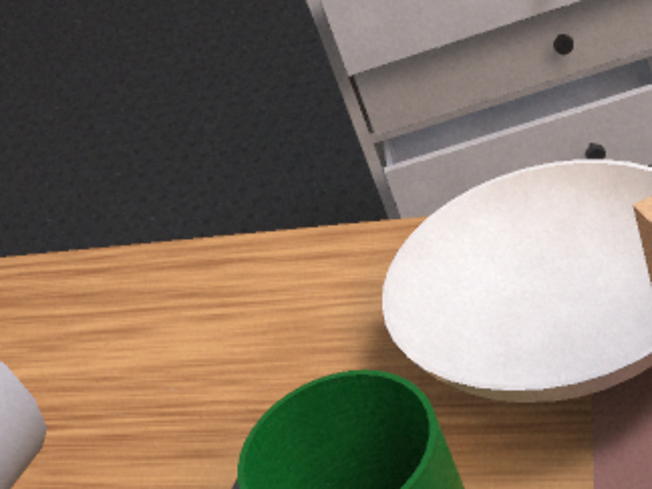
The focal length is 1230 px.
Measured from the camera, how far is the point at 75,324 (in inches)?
31.79

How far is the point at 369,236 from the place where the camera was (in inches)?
30.63

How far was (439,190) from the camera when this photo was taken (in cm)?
172.2

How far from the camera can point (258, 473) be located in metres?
0.548

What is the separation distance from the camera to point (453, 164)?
5.568 ft

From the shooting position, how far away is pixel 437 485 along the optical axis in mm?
509

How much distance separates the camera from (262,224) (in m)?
2.464

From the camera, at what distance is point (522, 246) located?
702mm

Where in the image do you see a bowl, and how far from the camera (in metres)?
(532, 284), 0.686 metres
